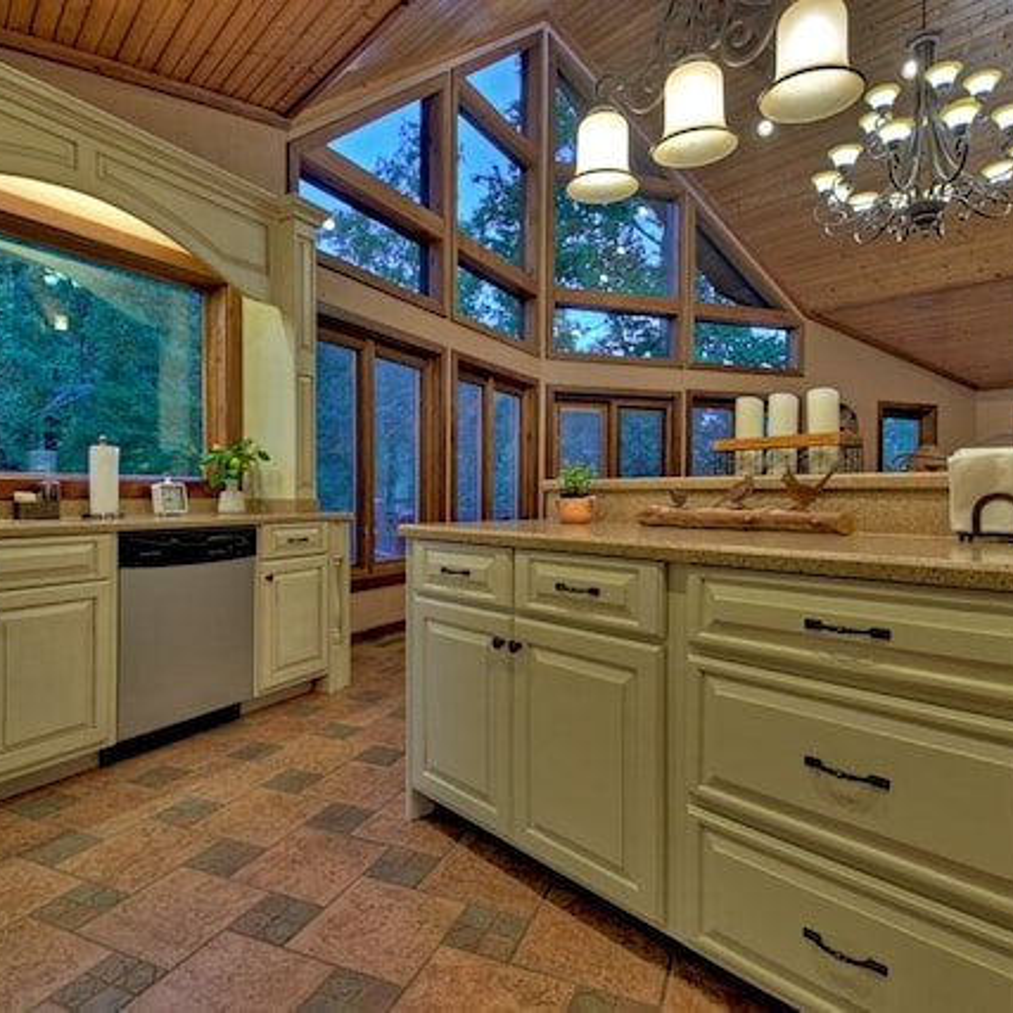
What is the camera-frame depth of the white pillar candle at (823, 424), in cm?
216.2
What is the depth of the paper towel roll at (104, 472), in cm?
283.2
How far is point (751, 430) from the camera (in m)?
2.354
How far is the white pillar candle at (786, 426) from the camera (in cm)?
228.7
